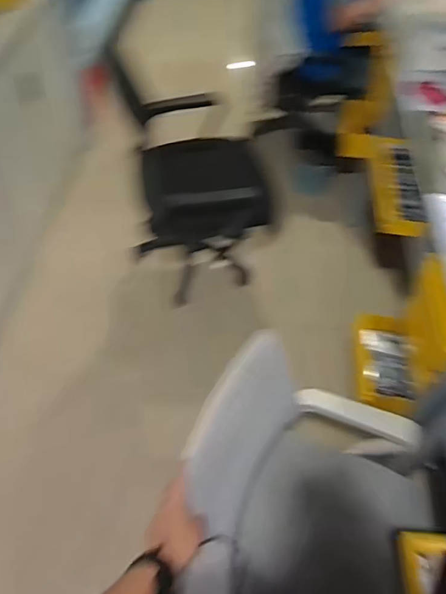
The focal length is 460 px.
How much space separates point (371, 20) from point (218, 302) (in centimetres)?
154.7

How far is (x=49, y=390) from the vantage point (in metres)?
2.21

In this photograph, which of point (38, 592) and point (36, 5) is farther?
point (36, 5)

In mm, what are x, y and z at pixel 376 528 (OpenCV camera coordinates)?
(383, 574, 1221)

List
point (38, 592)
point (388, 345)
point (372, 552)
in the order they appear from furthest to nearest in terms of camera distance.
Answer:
point (38, 592) → point (388, 345) → point (372, 552)

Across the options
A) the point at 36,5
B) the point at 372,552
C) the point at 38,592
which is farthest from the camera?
the point at 36,5

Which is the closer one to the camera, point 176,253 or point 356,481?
point 356,481

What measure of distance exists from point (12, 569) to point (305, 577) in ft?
3.80

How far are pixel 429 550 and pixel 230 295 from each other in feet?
4.66

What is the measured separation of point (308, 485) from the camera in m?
1.26

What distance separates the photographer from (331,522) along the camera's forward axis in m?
1.24

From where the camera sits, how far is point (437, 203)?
1.30 m

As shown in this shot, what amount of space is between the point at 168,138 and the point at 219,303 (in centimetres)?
79.6

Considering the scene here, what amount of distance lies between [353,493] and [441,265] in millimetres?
626

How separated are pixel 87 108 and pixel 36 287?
44.14 inches

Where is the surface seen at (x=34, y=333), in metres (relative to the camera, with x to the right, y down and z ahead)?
(-0.892, 0.166, 2.204)

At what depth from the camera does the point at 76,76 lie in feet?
7.77

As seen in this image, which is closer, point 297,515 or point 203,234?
point 297,515

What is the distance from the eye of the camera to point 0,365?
6.149 feet

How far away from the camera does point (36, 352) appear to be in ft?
7.22

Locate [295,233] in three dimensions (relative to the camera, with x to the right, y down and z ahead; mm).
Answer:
(391, -348, 2476)

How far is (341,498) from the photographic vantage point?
124.9 centimetres

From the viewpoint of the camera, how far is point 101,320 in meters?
2.36
